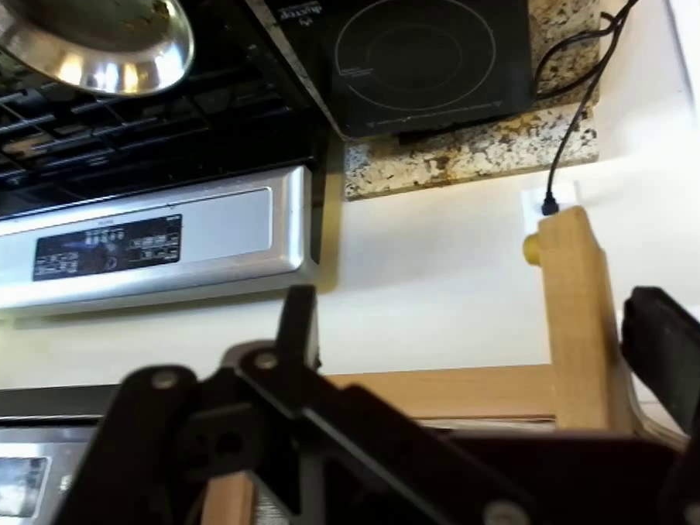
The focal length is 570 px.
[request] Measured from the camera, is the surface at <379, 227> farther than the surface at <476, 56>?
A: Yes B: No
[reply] A
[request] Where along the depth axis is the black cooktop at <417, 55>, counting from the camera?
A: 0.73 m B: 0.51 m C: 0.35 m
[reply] A
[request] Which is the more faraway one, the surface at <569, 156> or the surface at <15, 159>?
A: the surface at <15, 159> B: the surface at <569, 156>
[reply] A
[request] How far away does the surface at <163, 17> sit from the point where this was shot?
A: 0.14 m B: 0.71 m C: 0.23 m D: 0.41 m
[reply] B
